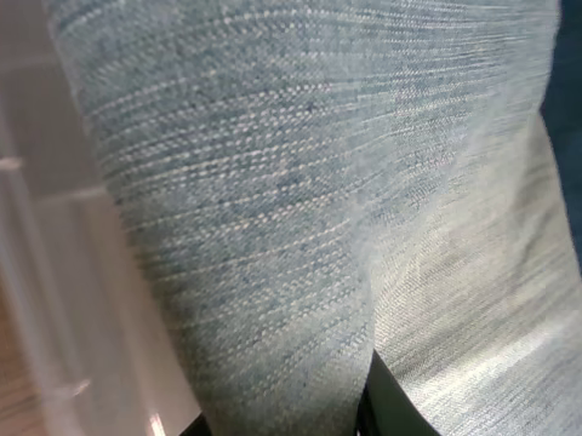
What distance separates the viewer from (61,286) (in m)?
0.210

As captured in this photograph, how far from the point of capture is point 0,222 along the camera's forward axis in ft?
0.663

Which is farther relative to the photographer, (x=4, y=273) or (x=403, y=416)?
(x=4, y=273)

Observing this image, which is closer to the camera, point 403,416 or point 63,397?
point 403,416

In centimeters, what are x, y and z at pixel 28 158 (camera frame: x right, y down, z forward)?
(-13.2, -3.0, 20.5)

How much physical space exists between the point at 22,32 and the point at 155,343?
0.175 m

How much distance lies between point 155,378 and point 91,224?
92mm

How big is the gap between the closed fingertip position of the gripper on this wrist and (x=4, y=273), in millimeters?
182

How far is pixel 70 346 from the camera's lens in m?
0.212

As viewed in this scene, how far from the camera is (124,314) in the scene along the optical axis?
0.719 ft

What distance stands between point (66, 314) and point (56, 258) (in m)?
0.030

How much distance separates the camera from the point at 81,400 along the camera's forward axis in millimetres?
213

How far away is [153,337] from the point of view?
0.733ft

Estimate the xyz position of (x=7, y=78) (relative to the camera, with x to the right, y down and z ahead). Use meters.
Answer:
(-0.140, -0.070, 0.202)

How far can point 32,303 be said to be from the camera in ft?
0.677

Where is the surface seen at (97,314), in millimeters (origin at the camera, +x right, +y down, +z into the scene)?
(-103, 51, 215)

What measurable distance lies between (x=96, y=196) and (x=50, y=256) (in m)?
0.038

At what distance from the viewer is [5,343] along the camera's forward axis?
20.3 centimetres

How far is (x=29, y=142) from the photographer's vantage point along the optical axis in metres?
0.205

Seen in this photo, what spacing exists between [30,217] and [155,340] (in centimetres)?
9.1

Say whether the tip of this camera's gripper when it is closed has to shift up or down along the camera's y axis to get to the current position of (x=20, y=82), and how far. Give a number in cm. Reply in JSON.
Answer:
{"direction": "up", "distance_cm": 10.2}

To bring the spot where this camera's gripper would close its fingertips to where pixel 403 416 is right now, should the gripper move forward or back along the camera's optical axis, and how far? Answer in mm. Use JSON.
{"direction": "back", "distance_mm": 37}

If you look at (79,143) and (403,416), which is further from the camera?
(79,143)

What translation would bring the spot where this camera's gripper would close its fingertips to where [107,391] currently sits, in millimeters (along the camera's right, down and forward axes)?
(-104, 60, 122)
